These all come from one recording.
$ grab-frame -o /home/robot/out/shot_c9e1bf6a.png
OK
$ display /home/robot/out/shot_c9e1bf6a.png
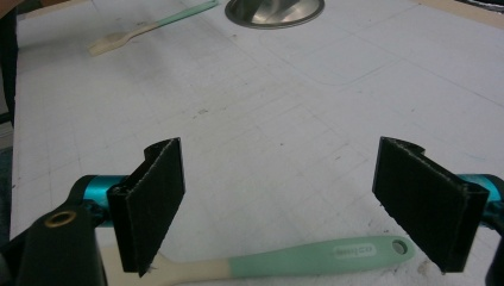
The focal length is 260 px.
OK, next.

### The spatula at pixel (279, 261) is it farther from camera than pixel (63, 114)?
no

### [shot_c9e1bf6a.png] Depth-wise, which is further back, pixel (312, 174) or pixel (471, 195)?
pixel (312, 174)

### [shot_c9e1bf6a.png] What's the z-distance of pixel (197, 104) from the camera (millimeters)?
252 millimeters

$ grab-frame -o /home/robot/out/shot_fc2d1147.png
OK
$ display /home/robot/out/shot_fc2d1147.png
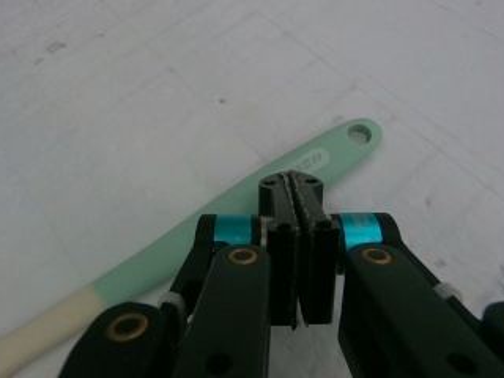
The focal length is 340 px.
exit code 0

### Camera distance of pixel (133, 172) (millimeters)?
123 millimeters

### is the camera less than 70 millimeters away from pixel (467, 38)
no

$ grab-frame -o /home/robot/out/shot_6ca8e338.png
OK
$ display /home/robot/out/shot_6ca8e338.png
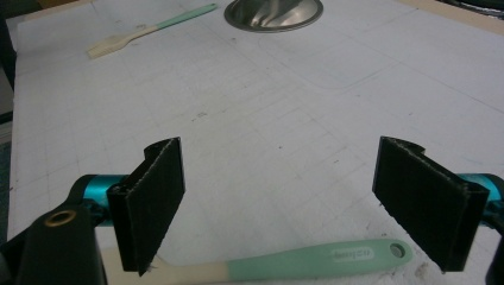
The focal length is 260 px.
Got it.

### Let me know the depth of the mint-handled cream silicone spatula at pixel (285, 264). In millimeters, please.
144 millimeters

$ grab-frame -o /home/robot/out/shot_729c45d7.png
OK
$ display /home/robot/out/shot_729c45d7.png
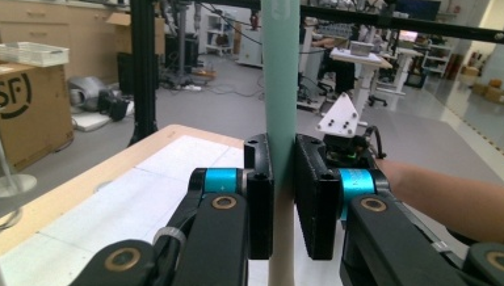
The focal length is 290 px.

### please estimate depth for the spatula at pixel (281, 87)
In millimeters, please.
95 millimeters

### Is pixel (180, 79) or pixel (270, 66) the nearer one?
pixel (270, 66)

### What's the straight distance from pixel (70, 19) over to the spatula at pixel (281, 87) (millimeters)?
3161 millimeters

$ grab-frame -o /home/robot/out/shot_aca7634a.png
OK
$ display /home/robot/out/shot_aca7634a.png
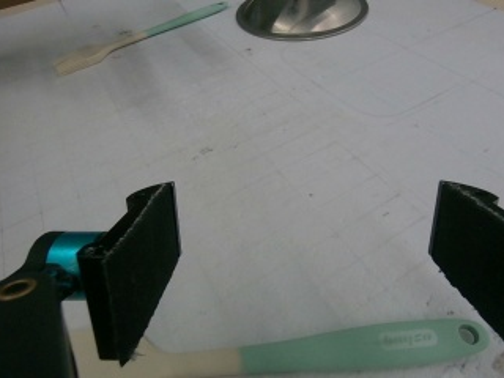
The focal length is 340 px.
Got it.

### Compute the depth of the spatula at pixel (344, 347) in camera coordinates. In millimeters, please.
141 millimeters

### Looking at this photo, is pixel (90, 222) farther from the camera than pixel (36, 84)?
no

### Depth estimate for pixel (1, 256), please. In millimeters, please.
205 millimeters

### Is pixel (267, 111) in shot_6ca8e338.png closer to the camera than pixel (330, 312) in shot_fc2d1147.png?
no

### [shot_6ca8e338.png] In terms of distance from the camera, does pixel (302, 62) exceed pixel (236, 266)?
yes

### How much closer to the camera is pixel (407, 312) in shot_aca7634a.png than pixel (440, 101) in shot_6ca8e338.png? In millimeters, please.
77 millimeters

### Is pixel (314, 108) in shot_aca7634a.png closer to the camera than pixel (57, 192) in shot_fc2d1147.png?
no

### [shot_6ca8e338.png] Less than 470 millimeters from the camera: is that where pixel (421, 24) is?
yes

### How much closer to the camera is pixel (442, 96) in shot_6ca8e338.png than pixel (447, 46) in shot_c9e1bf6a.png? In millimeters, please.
48 millimeters

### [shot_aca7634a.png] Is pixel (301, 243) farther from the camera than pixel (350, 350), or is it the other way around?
pixel (301, 243)

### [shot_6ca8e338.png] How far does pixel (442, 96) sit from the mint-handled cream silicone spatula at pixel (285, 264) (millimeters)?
211 millimeters

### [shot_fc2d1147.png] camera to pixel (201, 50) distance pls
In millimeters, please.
145 millimeters

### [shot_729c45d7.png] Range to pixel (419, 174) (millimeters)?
442 millimeters

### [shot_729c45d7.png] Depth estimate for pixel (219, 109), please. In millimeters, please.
2896 millimeters

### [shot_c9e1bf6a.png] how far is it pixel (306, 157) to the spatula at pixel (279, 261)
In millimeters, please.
83 millimeters

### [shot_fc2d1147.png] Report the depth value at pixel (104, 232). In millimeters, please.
114 millimeters

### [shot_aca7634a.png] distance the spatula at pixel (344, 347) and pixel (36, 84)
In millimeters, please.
357 millimeters

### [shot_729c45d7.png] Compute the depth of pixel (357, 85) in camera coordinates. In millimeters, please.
3330 millimeters

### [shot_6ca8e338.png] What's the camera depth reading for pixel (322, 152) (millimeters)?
203 millimeters

